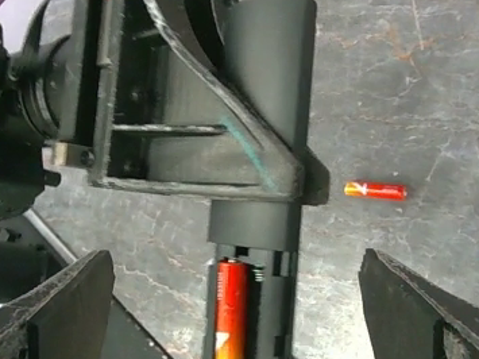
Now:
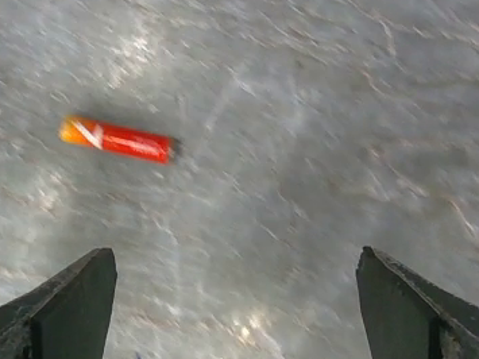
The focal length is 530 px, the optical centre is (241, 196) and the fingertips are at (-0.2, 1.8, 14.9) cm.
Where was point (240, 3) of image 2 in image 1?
[443, 112]
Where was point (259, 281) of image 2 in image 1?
[465, 271]
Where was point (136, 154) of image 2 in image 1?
[385, 195]
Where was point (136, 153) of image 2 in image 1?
[385, 194]
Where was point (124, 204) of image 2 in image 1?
[379, 229]
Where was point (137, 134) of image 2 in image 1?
[385, 186]
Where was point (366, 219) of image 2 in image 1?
out of view
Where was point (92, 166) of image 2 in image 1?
[361, 209]
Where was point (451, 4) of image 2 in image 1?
out of view
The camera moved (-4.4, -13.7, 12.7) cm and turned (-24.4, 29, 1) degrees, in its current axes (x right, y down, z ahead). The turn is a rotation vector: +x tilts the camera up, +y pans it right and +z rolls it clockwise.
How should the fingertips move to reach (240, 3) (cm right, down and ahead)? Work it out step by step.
Match in image 1: (443, 112)
Lens distortion: small
Corrected for the turn = (443, 112) rotated by (24.4, -29, -1) degrees = (167, -145)
Shift in y = -145 - 3 = -148 px
Pixels from centre = -145 - 196 = -341 px
Depth = (focal length × move down - pixels from centre × move ahead) / shift = (530 × (-13.7) - (-341) × 12.7) / (-148) = (-7261 - (-4330.7)) / (-148) = -2930.3 / (-148) = 19.8 cm
Right of the camera = (x - centre x) × depth / focal length = (240 - 241) × 19.8 / 530 = 0.0 cm
Down from the camera = (y - centre y) × depth / focal length = (3 - 196) × 19.8 / 530 = -7.2 cm
Offset = (right, down, depth) - fingertips = (0.0, -7.2, 19.8) - (-0.2, 1.8, 14.9) = (0.2, -9.0, 4.9) cm
Between the fingers? no
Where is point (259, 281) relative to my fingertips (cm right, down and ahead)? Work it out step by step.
Match in image 1: (465, 271)
Lens distortion: small
Corrected for the turn = (465, 271) rotated by (24.4, -29, -1) degrees = (182, 37)
Shift in y = 37 - 281 = -244 px
Pixels from centre = 37 - 196 = -159 px
Depth = (focal length × move down - pixels from centre × move ahead) / shift = (530 × (-13.7) - (-159) × 12.7) / (-244) = (-7261 - (-2019.3)) / (-244) = -5241.7 / (-244) = 21.5 cm
Right of the camera = (x - centre x) × depth / focal length = (259 - 241) × 21.5 / 530 = 0.7 cm
Down from the camera = (y - centre y) × depth / focal length = (281 - 196) × 21.5 / 530 = 3.4 cm
Offset = (right, down, depth) - fingertips = (0.7, 3.4, 21.5) - (-0.2, 1.8, 14.9) = (0.9, 1.6, 6.6) cm
Between the fingers? no
